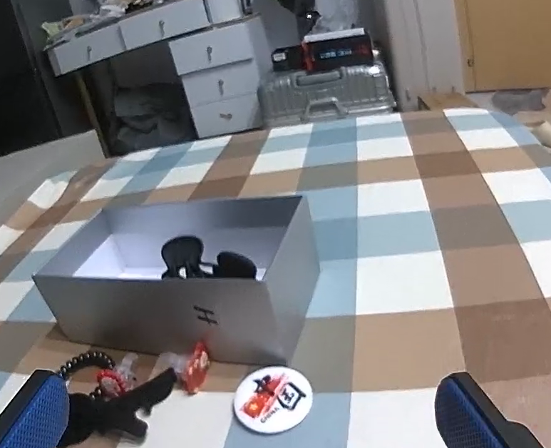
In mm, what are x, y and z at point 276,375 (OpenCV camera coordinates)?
(1, 84, 235)

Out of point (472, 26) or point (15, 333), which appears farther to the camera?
point (472, 26)

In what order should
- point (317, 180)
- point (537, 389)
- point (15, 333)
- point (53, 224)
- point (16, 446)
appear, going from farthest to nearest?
point (53, 224)
point (317, 180)
point (15, 333)
point (537, 389)
point (16, 446)

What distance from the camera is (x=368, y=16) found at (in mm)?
1945

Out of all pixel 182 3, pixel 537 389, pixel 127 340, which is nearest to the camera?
pixel 537 389

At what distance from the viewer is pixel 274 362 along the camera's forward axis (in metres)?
0.249

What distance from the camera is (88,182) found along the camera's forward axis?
636 millimetres

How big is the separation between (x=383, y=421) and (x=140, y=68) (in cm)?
232.0

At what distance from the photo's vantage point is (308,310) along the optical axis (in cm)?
28.7

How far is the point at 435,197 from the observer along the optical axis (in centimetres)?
38.3

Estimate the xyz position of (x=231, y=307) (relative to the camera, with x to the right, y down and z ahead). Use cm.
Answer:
(-2.4, 4.5, 23.5)

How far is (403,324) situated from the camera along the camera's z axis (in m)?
0.258

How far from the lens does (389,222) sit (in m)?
0.362

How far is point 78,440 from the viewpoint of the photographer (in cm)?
21.8

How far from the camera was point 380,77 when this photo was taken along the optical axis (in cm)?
143.4

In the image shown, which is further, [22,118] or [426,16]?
[22,118]

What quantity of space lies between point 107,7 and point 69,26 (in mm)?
317

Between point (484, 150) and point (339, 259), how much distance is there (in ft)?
0.789

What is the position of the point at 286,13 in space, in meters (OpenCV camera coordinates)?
(0.063, -1.004, 1.935)

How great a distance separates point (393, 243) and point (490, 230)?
81 millimetres

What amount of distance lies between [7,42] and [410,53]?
6.013ft

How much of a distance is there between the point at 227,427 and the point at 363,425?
0.238 feet

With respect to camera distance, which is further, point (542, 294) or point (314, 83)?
point (314, 83)
